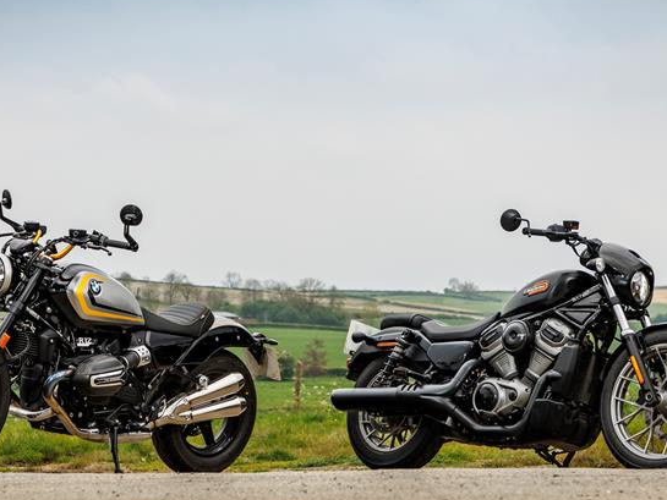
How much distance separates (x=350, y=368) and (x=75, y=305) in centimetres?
254

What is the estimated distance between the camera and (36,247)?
895 cm

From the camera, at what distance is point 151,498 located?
6.98 metres

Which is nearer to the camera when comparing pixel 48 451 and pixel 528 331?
pixel 528 331

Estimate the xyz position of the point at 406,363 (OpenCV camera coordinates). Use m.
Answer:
(0.62, 0.96, 9.75)

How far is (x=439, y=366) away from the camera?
949cm

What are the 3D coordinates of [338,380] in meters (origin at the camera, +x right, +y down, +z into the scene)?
(0.12, 3.18, 28.01)

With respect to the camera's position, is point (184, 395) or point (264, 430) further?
point (264, 430)

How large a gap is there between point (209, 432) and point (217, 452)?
0.19 meters

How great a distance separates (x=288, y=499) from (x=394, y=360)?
305cm

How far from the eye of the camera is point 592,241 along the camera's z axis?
906 centimetres

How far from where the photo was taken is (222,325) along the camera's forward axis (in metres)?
9.92

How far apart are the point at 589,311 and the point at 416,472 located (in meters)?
1.80

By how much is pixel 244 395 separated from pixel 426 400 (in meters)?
1.73

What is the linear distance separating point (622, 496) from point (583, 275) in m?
2.47

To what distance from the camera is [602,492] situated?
706cm

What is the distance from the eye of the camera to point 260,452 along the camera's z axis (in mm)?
16665

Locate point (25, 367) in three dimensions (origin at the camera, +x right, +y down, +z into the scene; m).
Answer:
(-2.38, 0.91, 8.81)

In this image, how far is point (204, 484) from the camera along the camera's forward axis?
308 inches

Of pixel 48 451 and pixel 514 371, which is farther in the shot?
pixel 48 451

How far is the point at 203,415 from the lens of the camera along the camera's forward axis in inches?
378
